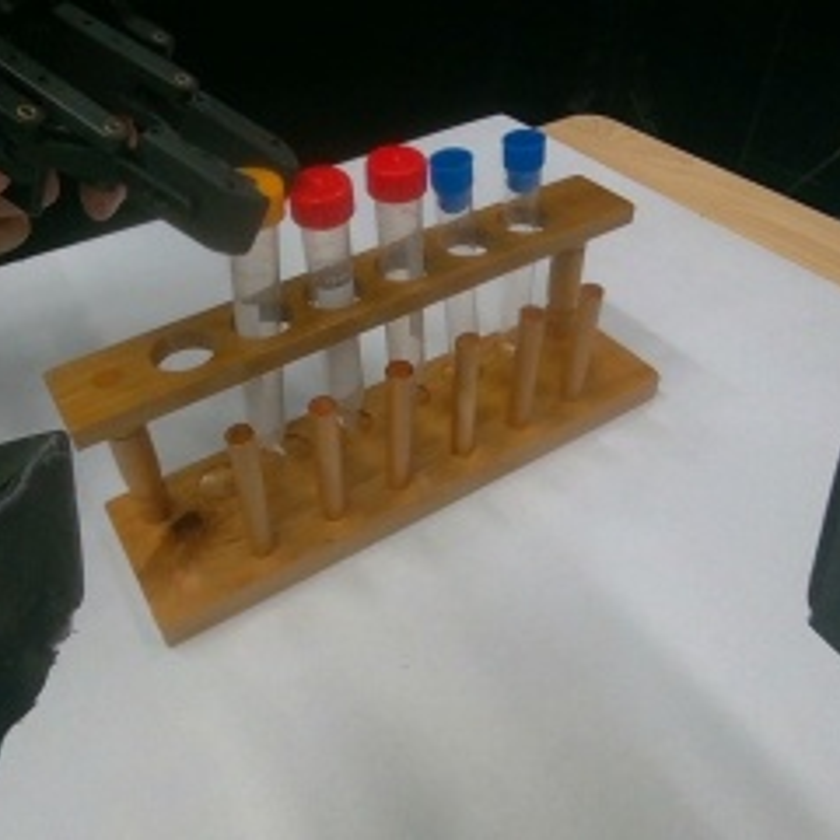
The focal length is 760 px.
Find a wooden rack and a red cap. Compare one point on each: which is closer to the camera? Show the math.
Wooden rack: pixel (376, 463), depth ≈ 31.2 cm
Red cap: pixel (323, 183), depth ≈ 24.0 cm
Compare the depths: 24.0 < 31.2
Answer: red cap
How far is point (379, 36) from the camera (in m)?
1.245
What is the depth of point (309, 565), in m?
0.285
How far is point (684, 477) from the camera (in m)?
0.318
